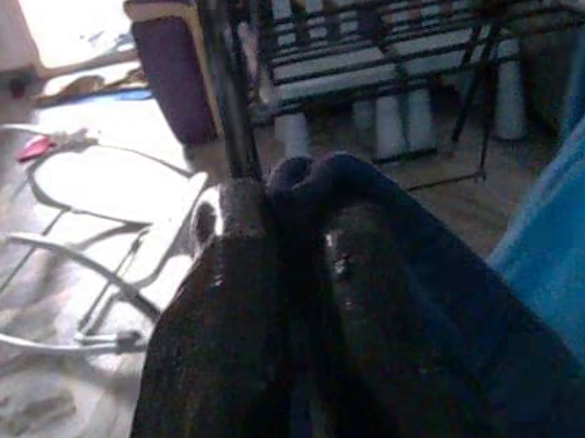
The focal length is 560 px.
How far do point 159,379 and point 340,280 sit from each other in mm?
24

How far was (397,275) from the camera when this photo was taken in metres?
0.068

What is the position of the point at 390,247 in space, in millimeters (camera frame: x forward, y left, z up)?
(73, -13, -4)

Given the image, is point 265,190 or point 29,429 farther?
point 29,429

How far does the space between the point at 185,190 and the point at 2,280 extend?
0.494m

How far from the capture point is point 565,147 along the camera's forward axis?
0.193 metres

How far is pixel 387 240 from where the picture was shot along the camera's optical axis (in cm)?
7.4

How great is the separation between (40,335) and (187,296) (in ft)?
3.798

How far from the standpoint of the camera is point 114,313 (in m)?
1.102

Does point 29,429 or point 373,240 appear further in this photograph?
point 29,429

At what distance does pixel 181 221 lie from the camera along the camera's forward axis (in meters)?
1.055

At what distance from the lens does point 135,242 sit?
4.145 feet

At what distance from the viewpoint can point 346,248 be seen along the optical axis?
7.2cm

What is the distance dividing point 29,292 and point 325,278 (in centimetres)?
127.3

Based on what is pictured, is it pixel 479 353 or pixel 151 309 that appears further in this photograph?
pixel 151 309

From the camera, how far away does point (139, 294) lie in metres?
0.930

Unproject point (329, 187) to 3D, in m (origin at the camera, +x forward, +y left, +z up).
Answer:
(0.084, -0.005, 0.005)
